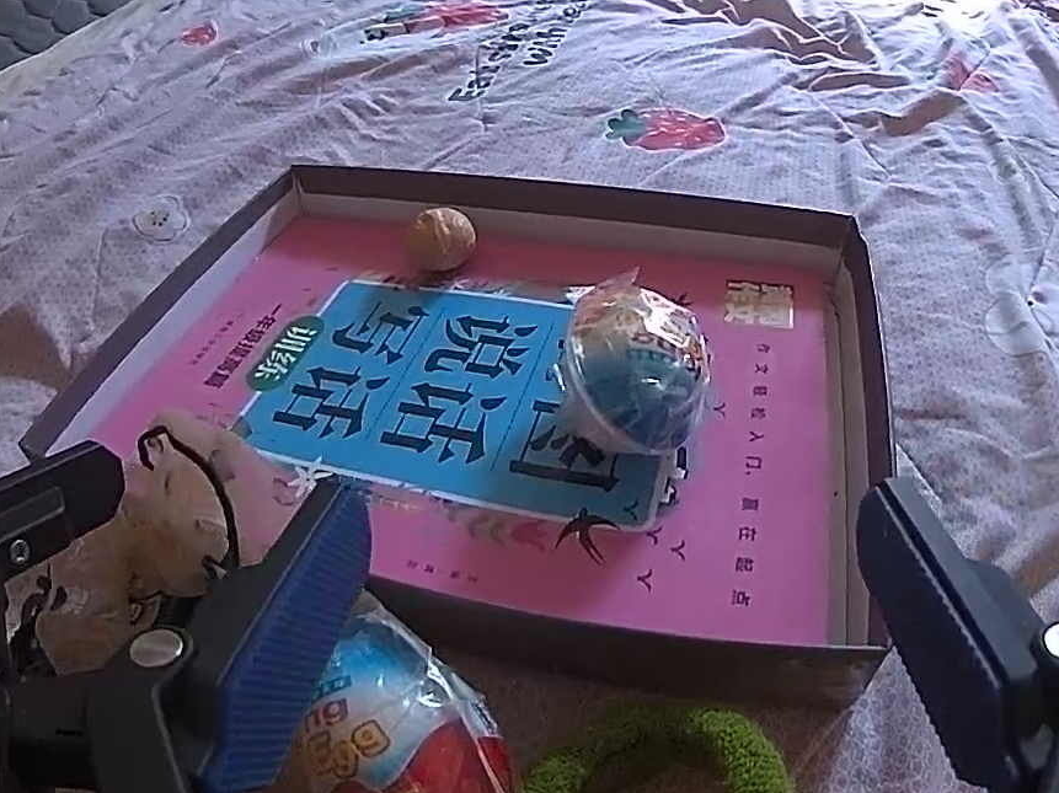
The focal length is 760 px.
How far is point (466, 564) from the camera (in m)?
0.23
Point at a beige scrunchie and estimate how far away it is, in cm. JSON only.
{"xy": [185, 524], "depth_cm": 16.8}
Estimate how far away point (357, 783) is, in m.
0.13
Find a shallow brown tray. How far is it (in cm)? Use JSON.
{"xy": [855, 413], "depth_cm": 27.2}
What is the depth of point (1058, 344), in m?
0.32
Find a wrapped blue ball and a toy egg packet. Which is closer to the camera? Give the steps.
Wrapped blue ball: at (636, 366), depth ≈ 23.6 cm
Toy egg packet: at (412, 764), depth ≈ 13.5 cm
Comparison: 13.5 < 23.6
Closer to the camera: toy egg packet
